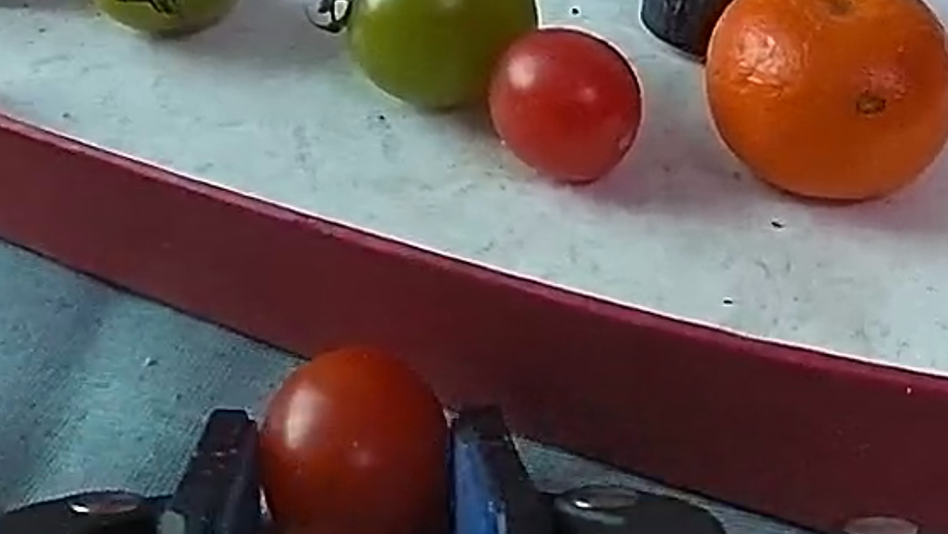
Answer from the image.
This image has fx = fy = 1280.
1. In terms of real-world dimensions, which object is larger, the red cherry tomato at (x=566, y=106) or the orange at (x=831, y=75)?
orange
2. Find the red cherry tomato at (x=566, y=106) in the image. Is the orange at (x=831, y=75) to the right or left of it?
right
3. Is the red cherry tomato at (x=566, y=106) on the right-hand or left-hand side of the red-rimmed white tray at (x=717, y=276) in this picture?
left
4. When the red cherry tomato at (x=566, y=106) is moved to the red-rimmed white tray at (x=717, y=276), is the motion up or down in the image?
down
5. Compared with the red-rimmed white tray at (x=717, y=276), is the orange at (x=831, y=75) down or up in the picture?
up
